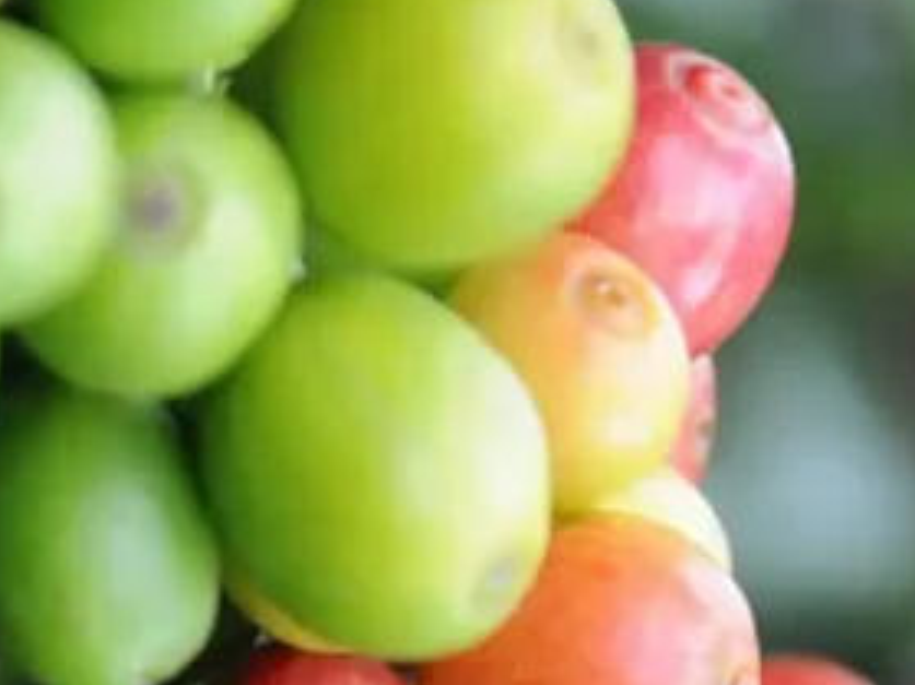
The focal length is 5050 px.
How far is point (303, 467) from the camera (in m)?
0.18
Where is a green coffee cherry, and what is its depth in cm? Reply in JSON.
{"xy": [378, 473], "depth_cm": 18.1}
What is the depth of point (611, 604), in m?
0.19
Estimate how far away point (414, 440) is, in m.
0.18
